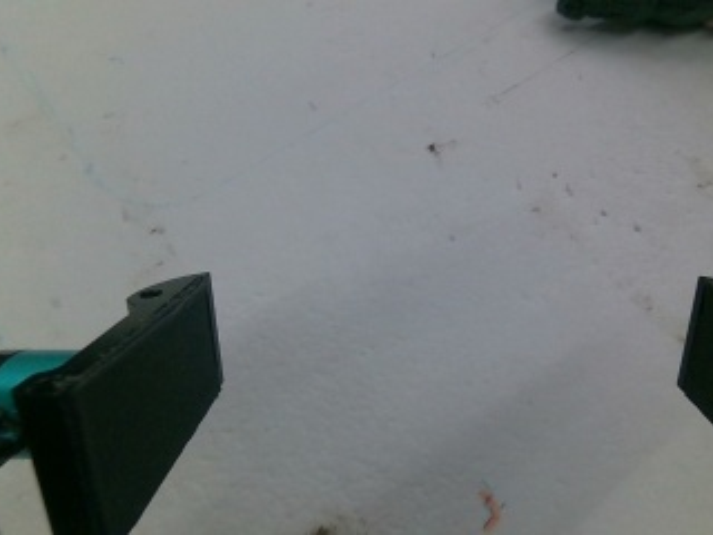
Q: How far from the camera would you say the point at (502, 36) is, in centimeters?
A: Its depth is about 23.5 cm.
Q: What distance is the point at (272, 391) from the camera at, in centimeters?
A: Somewhere near 16.1 cm.
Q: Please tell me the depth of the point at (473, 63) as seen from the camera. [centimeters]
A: 22.7 cm.
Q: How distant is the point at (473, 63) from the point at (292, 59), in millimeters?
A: I'd say 86 mm.
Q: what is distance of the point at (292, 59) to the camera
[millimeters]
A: It's about 231 mm away.
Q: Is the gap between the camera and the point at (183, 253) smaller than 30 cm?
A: yes
